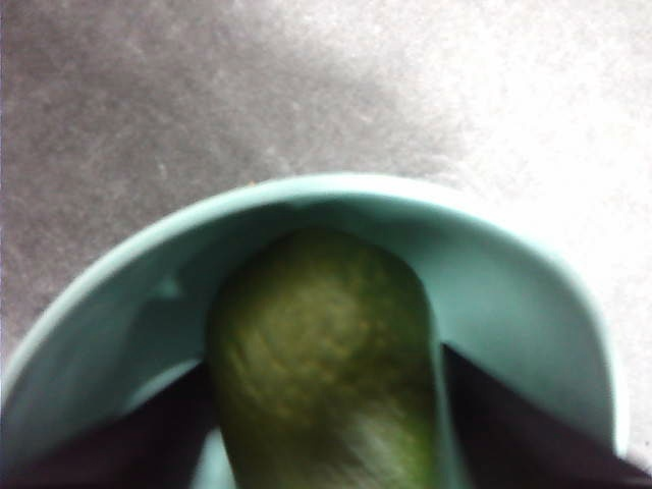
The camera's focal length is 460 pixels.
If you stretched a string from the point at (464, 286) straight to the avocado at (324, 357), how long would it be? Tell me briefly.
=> approx 7.1cm
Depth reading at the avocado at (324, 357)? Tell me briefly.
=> It's about 8.7cm away.
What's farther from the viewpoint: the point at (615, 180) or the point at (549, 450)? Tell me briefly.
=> The point at (615, 180) is further.
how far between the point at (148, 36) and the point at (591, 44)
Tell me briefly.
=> Roughly 12.7cm.
